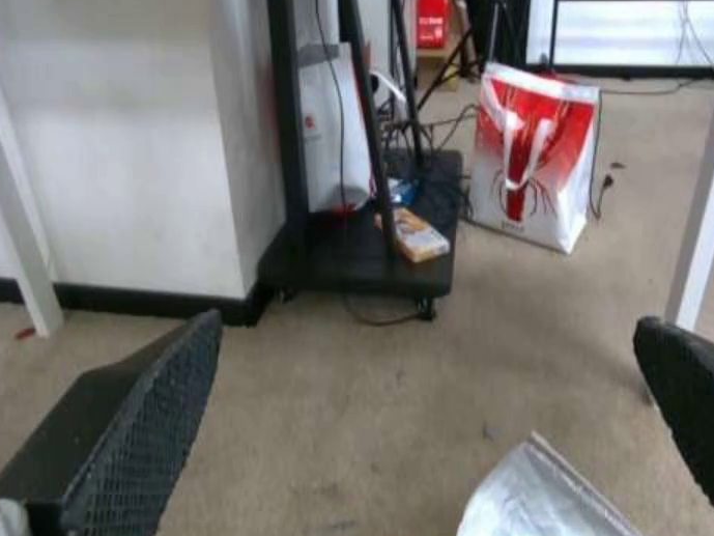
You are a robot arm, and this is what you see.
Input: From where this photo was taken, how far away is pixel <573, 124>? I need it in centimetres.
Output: Somewhere near 115.0cm.
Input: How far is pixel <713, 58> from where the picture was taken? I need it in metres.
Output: Looks like 2.501m.
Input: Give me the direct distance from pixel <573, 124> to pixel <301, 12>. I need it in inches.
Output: It's about 25.6in.
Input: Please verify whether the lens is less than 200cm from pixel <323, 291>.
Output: yes
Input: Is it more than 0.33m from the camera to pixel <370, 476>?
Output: yes
